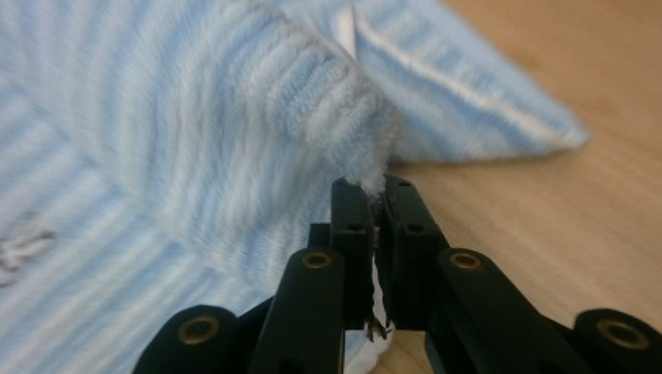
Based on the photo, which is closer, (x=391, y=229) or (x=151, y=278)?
(x=391, y=229)

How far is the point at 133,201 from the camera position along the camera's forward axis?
0.135 m

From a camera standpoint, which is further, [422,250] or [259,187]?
[259,187]

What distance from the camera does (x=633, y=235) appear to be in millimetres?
135

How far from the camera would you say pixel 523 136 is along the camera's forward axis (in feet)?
0.485

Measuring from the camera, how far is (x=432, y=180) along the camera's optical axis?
0.145 m

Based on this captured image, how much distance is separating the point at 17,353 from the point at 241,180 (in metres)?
0.107

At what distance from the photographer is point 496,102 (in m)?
0.154

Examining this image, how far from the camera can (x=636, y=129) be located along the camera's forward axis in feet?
0.484

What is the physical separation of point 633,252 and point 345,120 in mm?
122

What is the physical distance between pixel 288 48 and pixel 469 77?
86mm

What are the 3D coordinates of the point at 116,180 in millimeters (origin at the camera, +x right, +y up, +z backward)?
(-83, 3, -138)

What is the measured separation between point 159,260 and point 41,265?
0.056 metres

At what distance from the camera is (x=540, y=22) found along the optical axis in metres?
0.165

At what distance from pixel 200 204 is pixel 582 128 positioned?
0.516 feet

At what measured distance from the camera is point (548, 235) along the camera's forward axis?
0.448 ft

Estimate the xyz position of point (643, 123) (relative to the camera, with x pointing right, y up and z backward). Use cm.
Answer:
(13.2, 2.7, -14.8)

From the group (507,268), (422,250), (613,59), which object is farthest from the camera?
(613,59)

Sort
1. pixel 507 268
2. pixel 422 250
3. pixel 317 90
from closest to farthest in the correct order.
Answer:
pixel 422 250
pixel 317 90
pixel 507 268

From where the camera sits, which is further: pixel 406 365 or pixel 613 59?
pixel 613 59

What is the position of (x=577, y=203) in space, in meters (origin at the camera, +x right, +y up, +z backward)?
(0.098, -0.007, -0.140)

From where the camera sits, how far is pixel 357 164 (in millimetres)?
105

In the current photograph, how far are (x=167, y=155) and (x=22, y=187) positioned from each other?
6.6 centimetres
